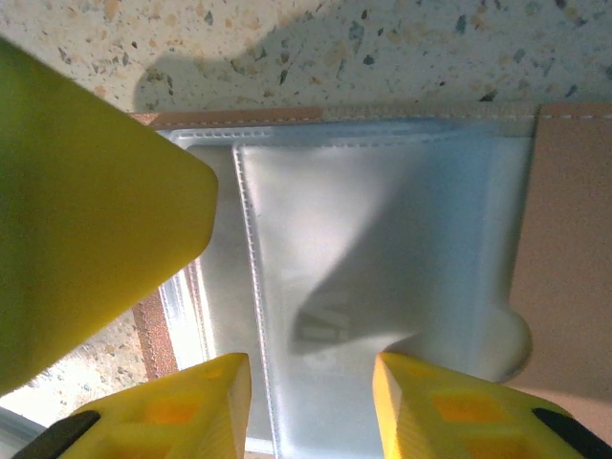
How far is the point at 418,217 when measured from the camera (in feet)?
0.256

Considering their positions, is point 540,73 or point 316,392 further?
point 316,392

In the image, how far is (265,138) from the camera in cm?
8.2

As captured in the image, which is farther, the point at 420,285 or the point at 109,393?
the point at 109,393

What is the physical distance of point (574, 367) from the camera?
91 millimetres

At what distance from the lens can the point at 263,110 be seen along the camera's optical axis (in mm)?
88

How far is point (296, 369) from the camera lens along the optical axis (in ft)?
0.329

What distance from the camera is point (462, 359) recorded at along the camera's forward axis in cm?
8.9

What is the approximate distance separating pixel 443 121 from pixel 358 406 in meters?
0.075

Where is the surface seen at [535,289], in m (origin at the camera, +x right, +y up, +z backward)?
(0.052, -0.013, -0.085)

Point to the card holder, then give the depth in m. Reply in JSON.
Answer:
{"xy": [565, 239], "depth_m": 0.081}

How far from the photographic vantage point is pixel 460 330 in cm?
8.6

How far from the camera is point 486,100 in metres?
0.078

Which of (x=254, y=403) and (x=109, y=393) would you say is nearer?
(x=254, y=403)

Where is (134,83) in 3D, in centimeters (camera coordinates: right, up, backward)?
(-4.3, 3.7, -9.2)

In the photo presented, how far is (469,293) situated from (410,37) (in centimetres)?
5.6

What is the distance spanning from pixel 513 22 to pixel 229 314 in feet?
0.303

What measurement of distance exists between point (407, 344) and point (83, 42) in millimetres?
107
